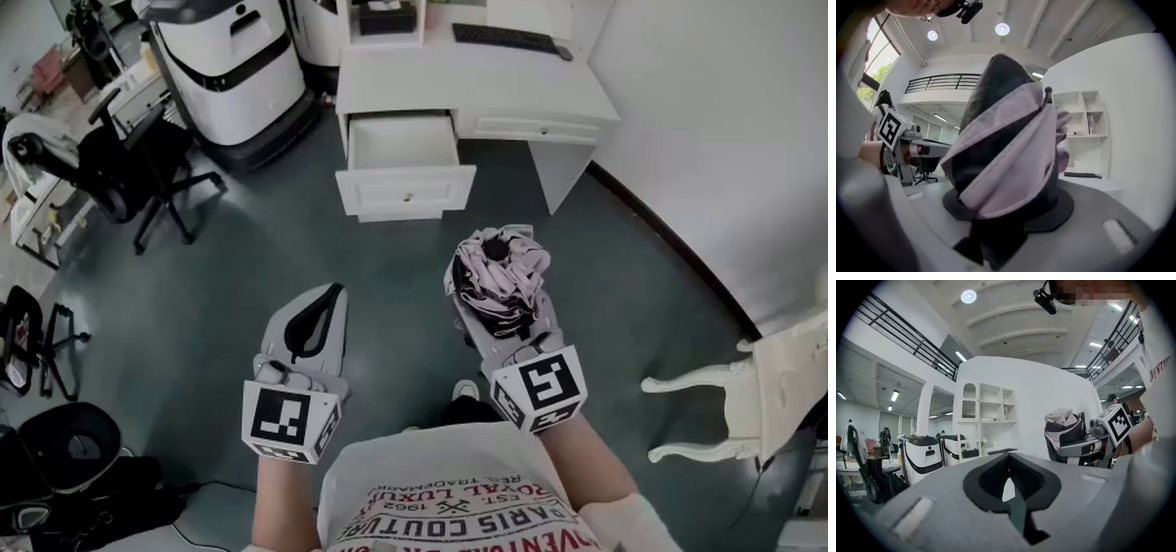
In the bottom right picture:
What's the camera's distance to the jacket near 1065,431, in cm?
16.6 centimeters.
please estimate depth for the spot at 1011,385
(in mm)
1702 millimeters.
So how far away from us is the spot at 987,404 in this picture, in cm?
129.2 centimeters.
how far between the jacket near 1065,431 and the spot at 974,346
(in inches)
205.2 inches.
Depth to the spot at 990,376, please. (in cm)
195.5 centimeters.
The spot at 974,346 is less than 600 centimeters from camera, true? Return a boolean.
True
